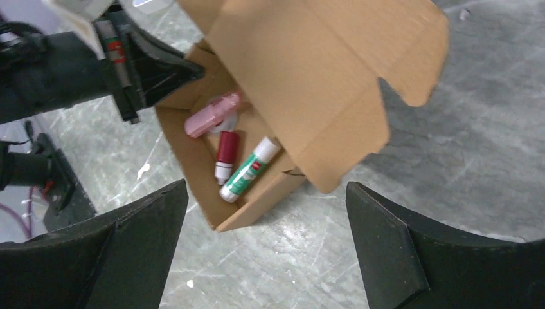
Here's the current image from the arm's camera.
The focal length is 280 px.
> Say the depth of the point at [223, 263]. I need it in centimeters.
31.1
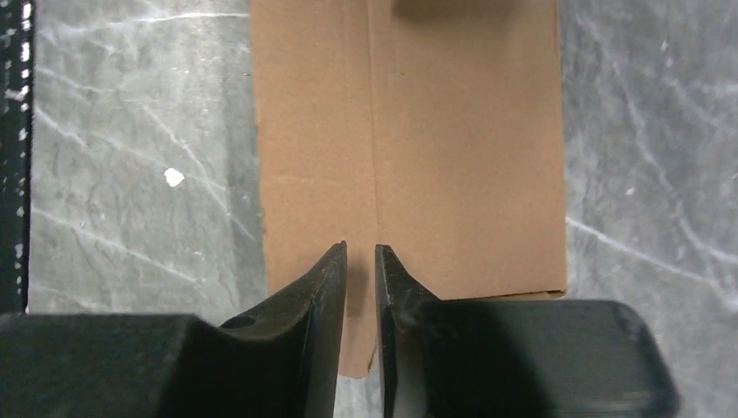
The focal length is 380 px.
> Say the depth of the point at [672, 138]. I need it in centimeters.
23.8
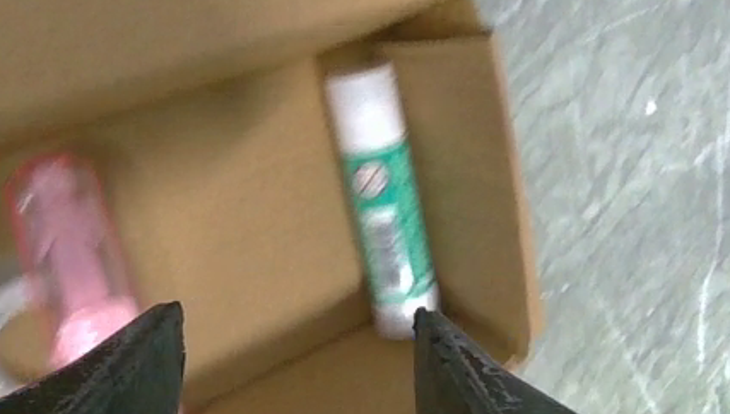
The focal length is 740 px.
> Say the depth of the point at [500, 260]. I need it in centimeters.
21.1
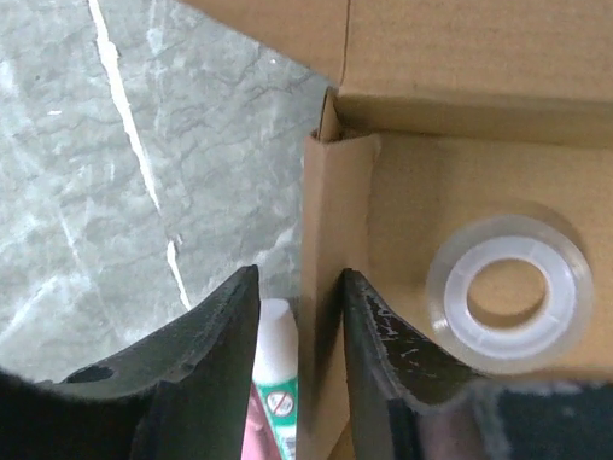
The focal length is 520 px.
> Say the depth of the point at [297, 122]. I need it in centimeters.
16.4
